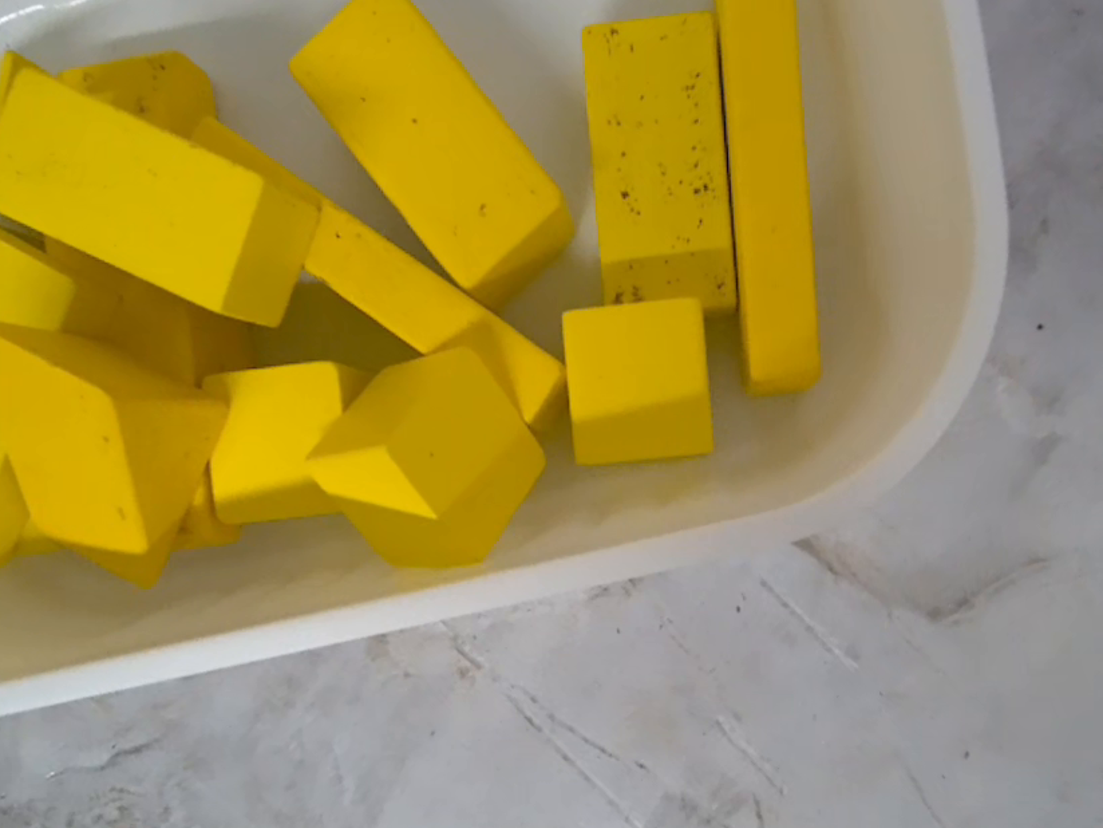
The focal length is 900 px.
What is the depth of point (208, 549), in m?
0.203
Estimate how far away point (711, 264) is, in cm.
20.1
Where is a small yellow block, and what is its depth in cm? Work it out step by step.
Position in the image: (419, 125)
Edges: (380, 187), (488, 102)
Apparent size = sqrt((488 - 380)**2 + (187 - 102)**2) = 137 px
Actual size ~ 2.8 cm
Distance from the camera = focal length * actual size / apparent size = 900 * 2.8 / 137 = 18.4 cm
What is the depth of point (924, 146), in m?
0.162
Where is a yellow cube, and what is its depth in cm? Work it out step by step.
Position in the image: (429, 460)
Edges: (358, 529), (507, 401)
Apparent size = sqrt((507 - 358)**2 + (529 - 401)**2) = 196 px
Actual size ~ 3.9 cm
Distance from the camera = focal length * actual size / apparent size = 900 * 3.9 / 196 = 17.9 cm
